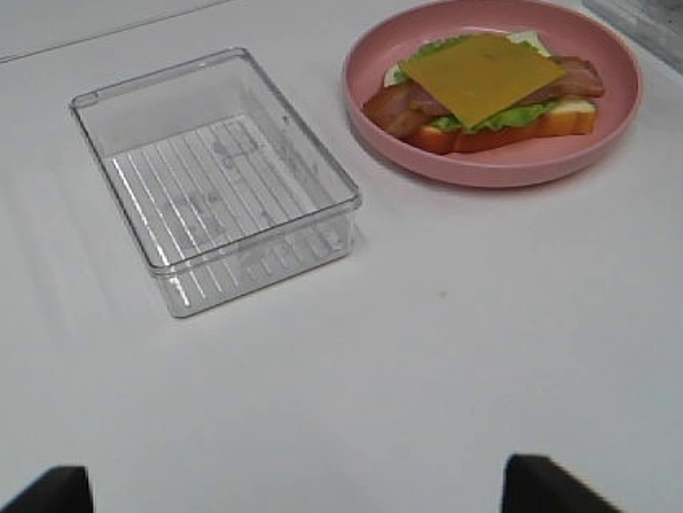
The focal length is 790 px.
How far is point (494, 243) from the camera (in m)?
0.50
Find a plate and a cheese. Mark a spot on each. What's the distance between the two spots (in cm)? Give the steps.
Plate: at (535, 161), depth ≈ 54.2 cm
Cheese: at (484, 73), depth ≈ 55.4 cm
Gap across the image ≈ 7.1 cm
Depth gap = 55.4 - 54.2 = 1.2 cm
Distance = sqrt(gap across the image^2 + depth gap^2) = sqrt(7.1^2 + 1.2^2) = 7.2 cm
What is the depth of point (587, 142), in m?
0.55
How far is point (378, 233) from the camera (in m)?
0.51
